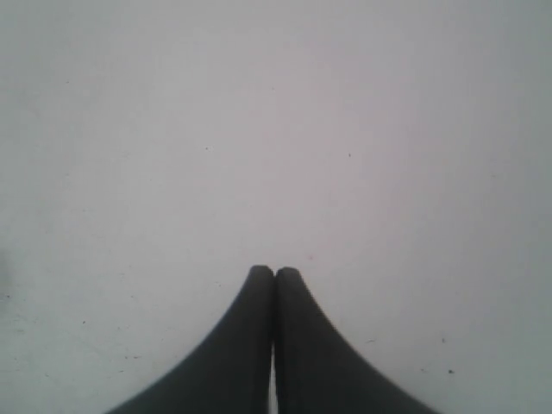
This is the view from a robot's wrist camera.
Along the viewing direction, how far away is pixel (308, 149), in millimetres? about 309 mm
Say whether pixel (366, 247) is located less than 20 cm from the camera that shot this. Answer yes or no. no
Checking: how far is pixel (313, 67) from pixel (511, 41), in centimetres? about 17.5 cm
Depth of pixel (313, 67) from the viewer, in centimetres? about 32.8 cm
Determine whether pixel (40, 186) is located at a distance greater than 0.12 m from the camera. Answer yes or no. yes
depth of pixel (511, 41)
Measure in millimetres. about 360 mm
